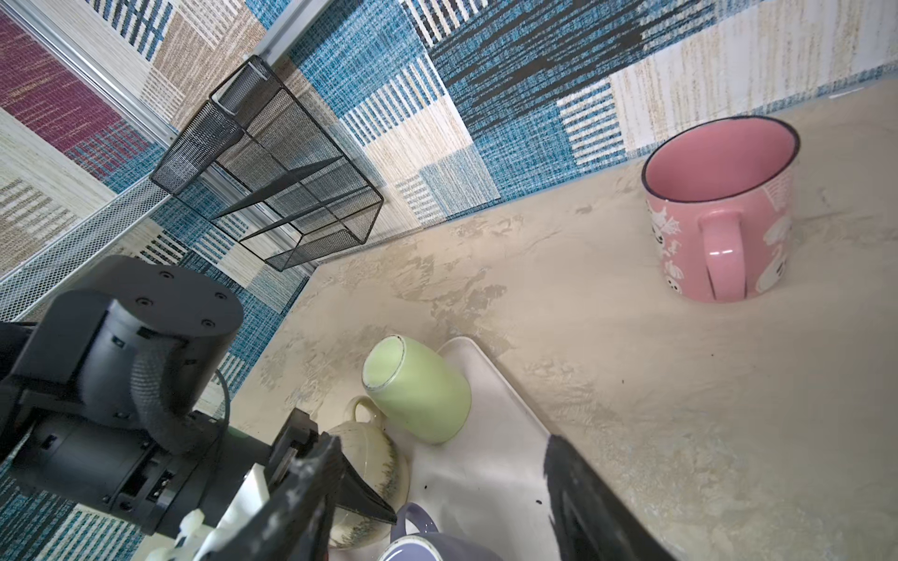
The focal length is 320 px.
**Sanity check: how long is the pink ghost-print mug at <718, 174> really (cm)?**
My estimate is 13.7 cm.

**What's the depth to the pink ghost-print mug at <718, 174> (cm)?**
I'd say 26.1 cm.

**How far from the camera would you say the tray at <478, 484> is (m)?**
I'd estimate 0.295 m.

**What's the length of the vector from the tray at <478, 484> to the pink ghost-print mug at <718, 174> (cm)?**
32.7 cm

